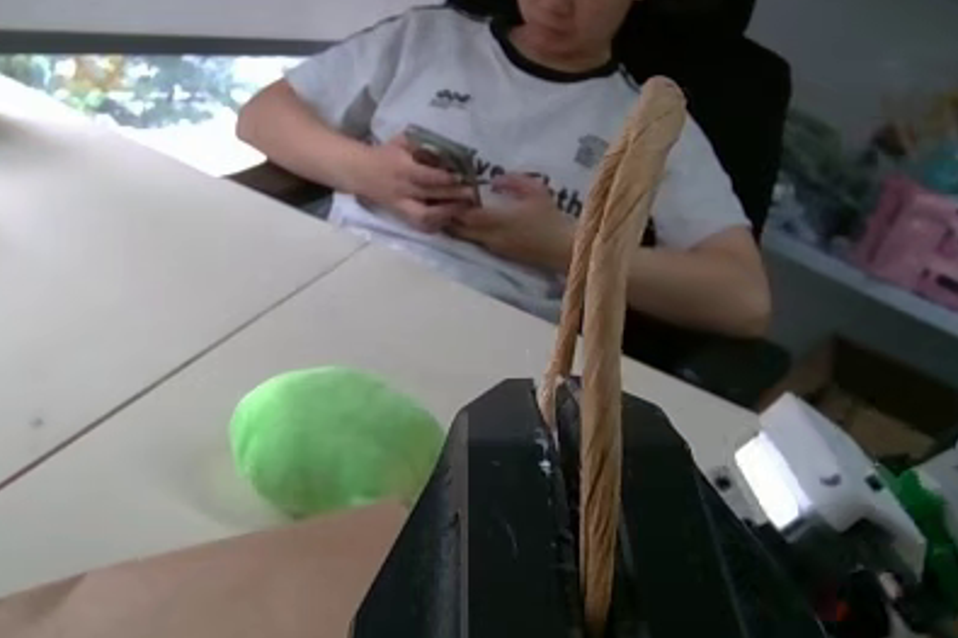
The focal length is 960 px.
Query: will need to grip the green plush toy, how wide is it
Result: roughly 88 millimetres
